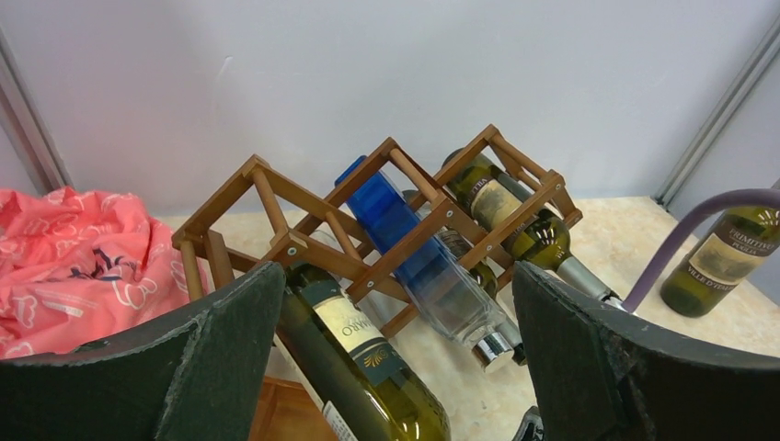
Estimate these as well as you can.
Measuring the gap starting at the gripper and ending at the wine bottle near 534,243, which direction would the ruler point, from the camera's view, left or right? Right
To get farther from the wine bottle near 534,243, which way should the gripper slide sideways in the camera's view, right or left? Left
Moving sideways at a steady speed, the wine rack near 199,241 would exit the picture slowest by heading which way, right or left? Right
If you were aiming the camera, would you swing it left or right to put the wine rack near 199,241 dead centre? Left
